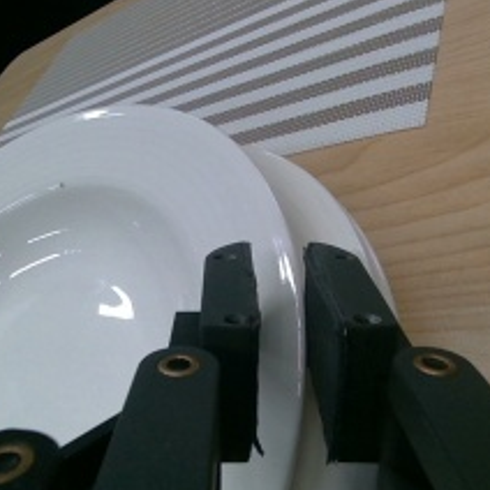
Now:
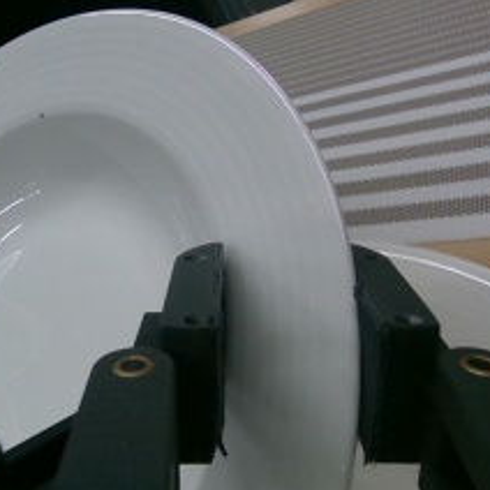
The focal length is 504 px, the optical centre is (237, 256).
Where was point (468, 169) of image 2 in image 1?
[328, 83]
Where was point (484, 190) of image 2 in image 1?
[335, 101]
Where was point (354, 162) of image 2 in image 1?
[242, 89]
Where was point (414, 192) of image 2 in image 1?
[281, 111]
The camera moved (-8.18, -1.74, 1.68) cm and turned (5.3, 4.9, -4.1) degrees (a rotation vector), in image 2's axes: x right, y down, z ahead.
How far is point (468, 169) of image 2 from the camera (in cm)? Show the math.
In image 1: (328, 83)
Lens distortion: small
Without the rotation = (328, 83) rotated by (-5.3, -4.9, 4.1) degrees = (292, 141)
Shift in x = 292 - 468 = -176 px
Pixels from centre = 292 - 237 = 55 px
Depth = (focal length * move right - pixels from centre * move ahead) / shift = (504 * (-8.18) - 55 * 1.68) / (-176) = (-4122.72 - 92.4) / (-176) = -4215.12 / (-176) = 23.9 cm
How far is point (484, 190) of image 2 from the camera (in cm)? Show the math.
In image 1: (335, 101)
Lens distortion: small
Without the rotation = (335, 101) rotated by (-5.3, -4.9, 4.1) degrees = (298, 158)
Shift in x = 298 - 484 = -186 px
Pixels from centre = 298 - 237 = 61 px
Depth = (focal length * move right - pixels from centre * move ahead) / shift = (504 * (-8.18) - 61 * 1.68) / (-186) = (-4122.72 - 102.48) / (-186) = -4225.2 / (-186) = 22.7 cm
